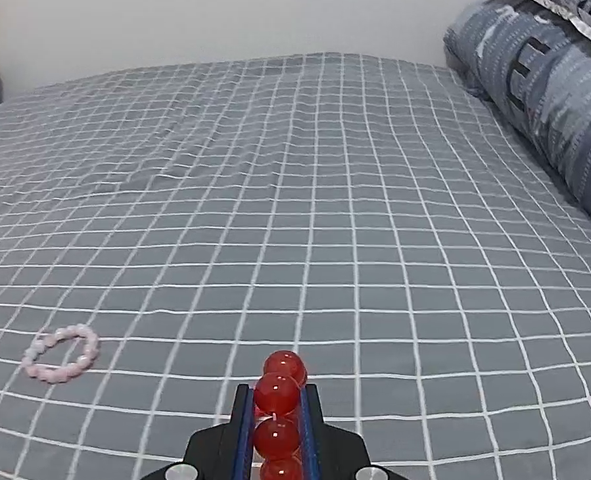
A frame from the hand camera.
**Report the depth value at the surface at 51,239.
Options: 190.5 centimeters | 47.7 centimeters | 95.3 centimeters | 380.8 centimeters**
47.7 centimeters

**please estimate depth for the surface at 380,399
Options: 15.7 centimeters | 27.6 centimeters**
27.6 centimeters

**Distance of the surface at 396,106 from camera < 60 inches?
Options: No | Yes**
Yes

